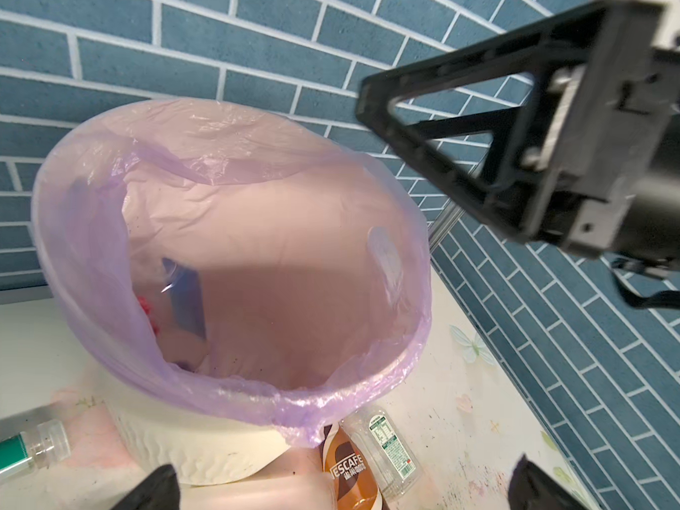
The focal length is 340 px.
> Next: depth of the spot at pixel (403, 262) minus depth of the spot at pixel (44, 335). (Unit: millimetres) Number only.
-115
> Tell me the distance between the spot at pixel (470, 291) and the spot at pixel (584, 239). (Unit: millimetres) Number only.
757
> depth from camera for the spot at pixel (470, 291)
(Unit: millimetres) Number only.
831
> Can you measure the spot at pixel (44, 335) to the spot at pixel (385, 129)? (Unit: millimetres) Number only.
483
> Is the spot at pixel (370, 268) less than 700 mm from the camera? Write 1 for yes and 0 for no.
1
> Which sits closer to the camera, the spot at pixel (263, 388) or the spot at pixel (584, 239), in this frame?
spot at pixel (584, 239)
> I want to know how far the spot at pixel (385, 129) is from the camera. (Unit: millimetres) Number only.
134
